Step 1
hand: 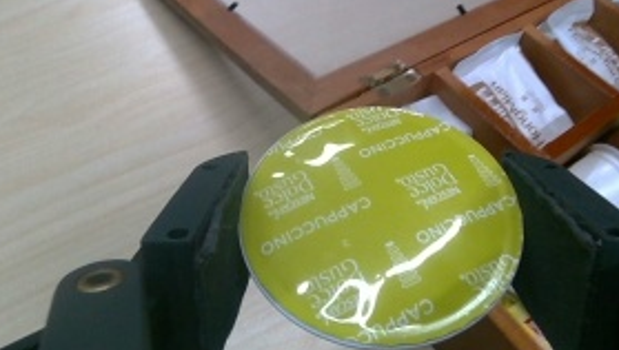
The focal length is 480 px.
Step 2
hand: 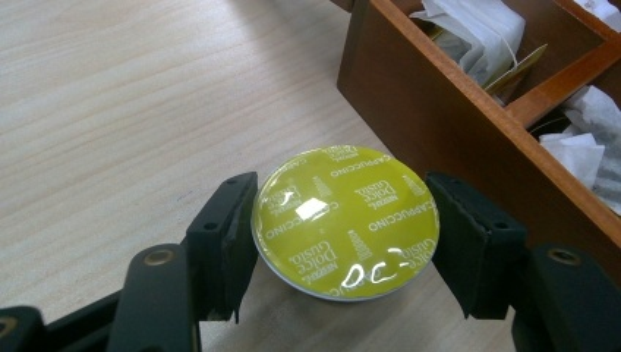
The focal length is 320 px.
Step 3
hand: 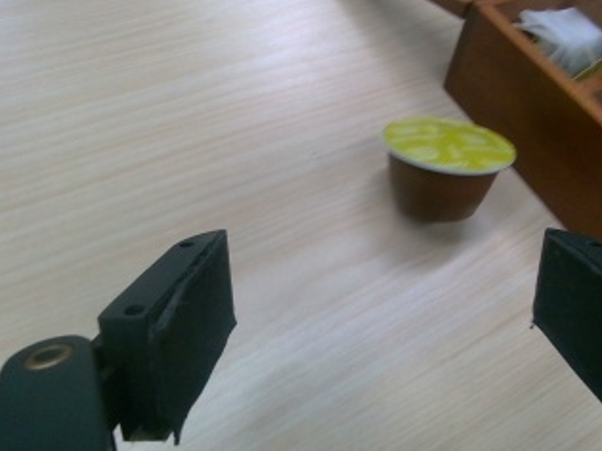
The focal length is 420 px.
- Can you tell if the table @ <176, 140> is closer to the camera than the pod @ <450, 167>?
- no
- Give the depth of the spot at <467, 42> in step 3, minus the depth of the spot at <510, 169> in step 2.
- 102mm
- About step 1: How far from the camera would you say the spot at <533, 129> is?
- about 220mm
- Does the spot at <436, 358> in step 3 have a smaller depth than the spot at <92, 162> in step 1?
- yes
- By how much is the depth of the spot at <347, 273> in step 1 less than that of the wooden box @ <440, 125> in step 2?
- 25mm
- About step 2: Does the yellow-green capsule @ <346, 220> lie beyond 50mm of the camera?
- yes
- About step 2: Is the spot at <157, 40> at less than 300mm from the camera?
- yes
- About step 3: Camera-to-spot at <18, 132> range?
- about 211mm
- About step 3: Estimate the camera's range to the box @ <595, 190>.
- about 156mm
